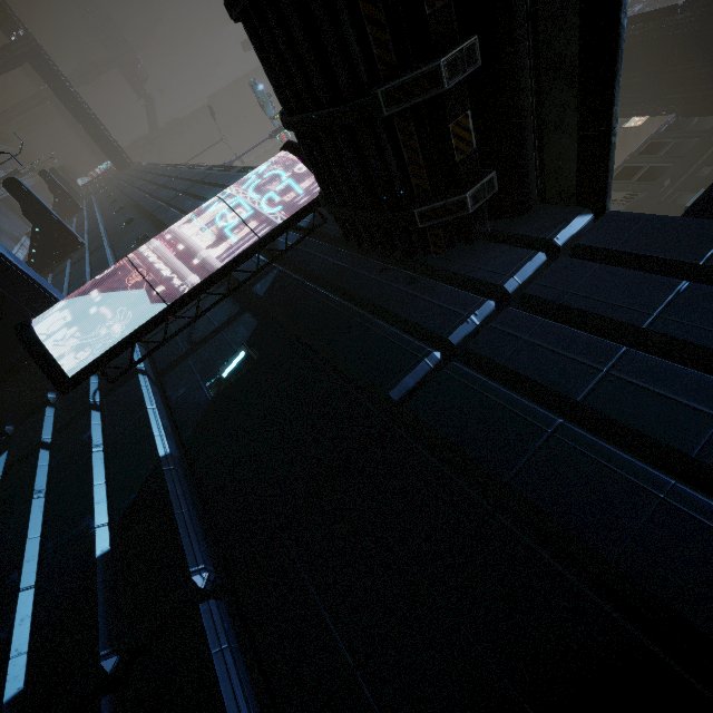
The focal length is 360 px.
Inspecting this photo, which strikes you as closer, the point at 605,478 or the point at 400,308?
the point at 605,478

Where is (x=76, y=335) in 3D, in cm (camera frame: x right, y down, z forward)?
(-645, -47, 821)

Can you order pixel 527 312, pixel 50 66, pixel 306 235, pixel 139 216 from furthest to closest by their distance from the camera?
pixel 50 66 > pixel 139 216 > pixel 306 235 > pixel 527 312

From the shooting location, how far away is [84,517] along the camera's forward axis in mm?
4371

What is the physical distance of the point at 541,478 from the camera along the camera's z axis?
264cm

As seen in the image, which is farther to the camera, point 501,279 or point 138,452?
point 138,452

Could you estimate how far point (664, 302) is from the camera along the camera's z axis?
320cm

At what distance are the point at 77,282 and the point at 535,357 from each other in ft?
51.5

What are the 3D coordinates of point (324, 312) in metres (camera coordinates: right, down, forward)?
(-0.47, -0.65, 5.28)

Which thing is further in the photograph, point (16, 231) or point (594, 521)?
point (16, 231)

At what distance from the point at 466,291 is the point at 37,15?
4650 inches

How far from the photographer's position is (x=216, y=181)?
612 inches

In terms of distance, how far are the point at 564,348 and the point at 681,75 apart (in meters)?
31.4

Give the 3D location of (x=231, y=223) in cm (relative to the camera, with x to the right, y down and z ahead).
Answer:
(-318, -337, 903)

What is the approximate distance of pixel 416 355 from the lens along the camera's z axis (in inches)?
156

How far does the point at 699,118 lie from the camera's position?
23719mm

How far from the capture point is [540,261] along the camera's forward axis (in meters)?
4.28

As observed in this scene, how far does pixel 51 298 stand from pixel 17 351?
156cm

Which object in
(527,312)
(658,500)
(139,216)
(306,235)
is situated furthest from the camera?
(139,216)

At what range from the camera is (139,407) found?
557 centimetres

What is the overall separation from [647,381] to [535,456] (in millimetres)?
1073

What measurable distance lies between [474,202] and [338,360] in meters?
2.56

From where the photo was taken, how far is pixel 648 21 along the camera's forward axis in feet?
72.5
